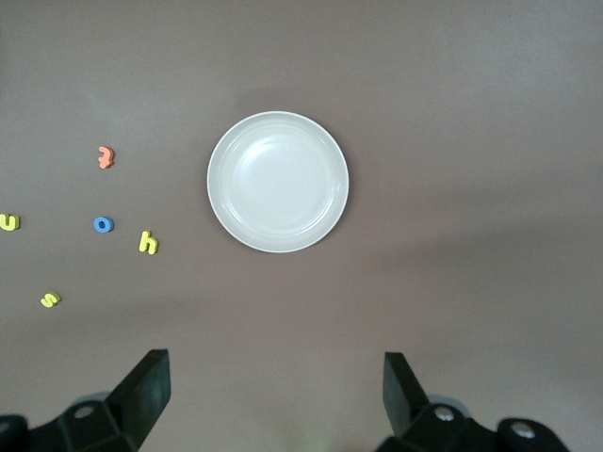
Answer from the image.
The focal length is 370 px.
Q: At what distance from the camera does the beige plate appear (inches)? A rough figure will do. Reply in plain English.
A: The beige plate sits about 21 inches away.
